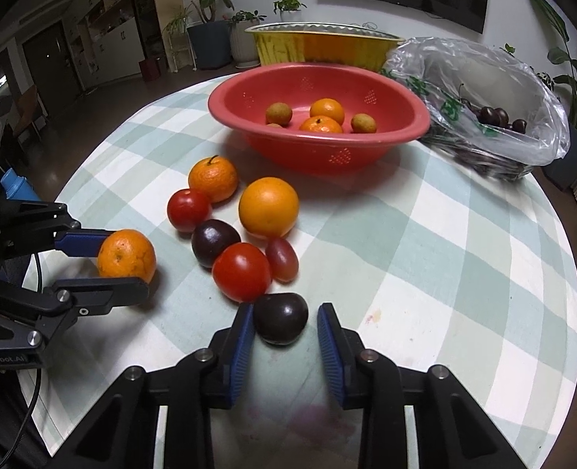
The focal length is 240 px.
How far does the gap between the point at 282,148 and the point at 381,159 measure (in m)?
0.104

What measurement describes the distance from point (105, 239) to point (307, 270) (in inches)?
4.94

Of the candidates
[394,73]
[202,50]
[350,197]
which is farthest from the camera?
[202,50]

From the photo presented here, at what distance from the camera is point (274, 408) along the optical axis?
9.9 centimetres

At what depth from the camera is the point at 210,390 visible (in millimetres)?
63

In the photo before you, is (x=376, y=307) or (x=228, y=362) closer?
(x=228, y=362)

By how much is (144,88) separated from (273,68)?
8.880 feet

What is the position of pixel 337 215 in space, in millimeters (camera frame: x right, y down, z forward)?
(35, -14, 171)

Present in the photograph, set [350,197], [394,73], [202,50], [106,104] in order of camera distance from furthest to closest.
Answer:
[106,104] → [202,50] → [394,73] → [350,197]

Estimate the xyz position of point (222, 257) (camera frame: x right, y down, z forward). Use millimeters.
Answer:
(-35, 12, 123)

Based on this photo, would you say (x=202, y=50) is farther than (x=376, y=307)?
Yes

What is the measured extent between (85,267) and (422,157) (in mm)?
333

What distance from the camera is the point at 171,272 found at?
14.7 centimetres

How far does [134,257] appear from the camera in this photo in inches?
4.40

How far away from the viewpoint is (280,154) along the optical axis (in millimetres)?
173

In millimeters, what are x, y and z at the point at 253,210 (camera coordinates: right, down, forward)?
(-20, -14, 137)

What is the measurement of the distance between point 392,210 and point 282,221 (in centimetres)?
9.0

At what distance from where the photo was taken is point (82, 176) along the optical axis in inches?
9.01

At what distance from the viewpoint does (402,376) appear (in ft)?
0.218

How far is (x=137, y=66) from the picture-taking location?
7.438 ft

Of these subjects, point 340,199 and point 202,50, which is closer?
point 340,199

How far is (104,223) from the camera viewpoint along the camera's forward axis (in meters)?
0.176

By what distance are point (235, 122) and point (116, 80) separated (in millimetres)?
4363
